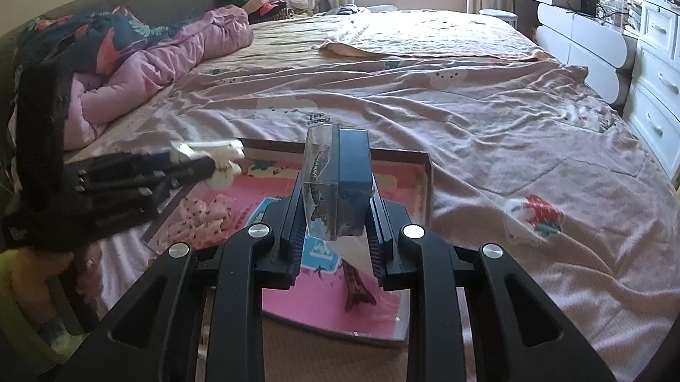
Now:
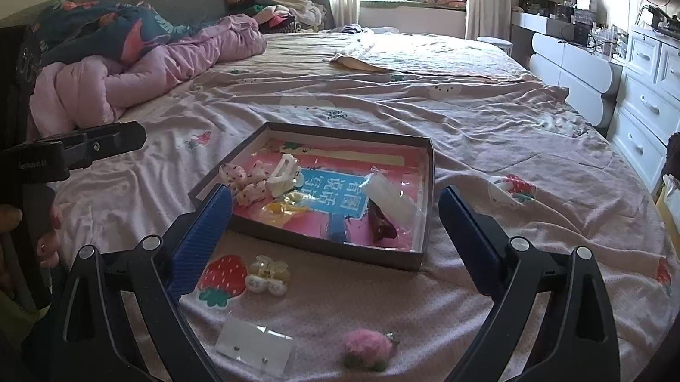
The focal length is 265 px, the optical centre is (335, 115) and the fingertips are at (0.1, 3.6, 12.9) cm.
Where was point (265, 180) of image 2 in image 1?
[223, 218]
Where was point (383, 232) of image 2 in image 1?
[359, 298]
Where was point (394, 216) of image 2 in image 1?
[374, 277]
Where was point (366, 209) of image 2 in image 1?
[341, 261]
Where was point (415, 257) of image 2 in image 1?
[394, 343]
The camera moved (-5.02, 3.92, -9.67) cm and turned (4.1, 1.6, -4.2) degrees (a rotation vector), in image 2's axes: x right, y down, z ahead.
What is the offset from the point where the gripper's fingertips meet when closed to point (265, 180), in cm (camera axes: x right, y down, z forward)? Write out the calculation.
Match in image 1: (223, 218)
Lens distortion: too large to triangulate
Estimated depth ≈ 35.4 cm
Right of the camera ≈ -9.8 cm
Down from the camera ≈ 9.1 cm
Offset = (right, down, depth) - fingertips = (-9.8, 9.1, 35.4) - (0.1, 3.6, 12.9) = (-9.9, 5.5, 22.5) cm
Is that point where the fingertips would close? no
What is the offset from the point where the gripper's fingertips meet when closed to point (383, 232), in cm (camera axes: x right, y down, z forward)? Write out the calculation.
Match in image 1: (359, 298)
Lens distortion: too large to triangulate
Estimated depth ≈ 26.7 cm
Right of the camera ≈ 5.3 cm
Down from the camera ≈ 12.8 cm
Offset = (right, down, depth) - fingertips = (5.3, 12.8, 26.7) - (0.1, 3.6, 12.9) = (5.2, 9.2, 13.8) cm
Is that point where the fingertips would close? no
